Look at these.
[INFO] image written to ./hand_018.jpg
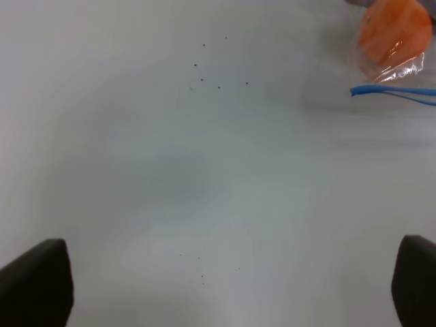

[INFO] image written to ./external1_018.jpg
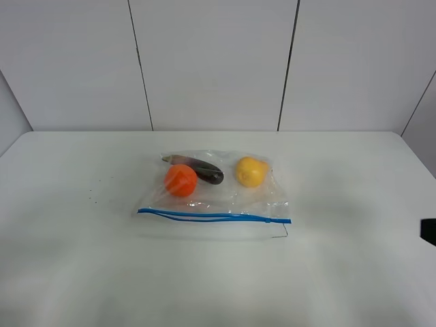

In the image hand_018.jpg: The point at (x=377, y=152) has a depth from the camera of 42.4 cm.
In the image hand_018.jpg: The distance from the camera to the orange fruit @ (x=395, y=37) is 47.7 cm.
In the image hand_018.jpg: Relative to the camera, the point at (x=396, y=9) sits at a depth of 47.1 cm.
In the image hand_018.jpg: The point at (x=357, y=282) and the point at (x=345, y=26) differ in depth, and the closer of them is the point at (x=357, y=282).
